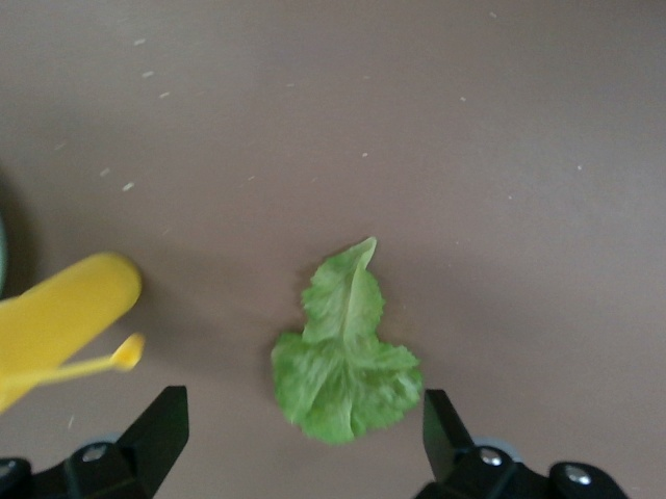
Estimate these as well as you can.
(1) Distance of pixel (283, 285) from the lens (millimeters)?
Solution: 305 mm
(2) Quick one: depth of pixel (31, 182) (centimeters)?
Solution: 27.7 cm
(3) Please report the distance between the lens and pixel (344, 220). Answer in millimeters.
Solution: 296 mm
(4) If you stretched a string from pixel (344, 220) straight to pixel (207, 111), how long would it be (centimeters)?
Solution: 12.1 cm
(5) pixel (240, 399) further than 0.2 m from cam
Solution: yes
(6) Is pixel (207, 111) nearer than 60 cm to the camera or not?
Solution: yes
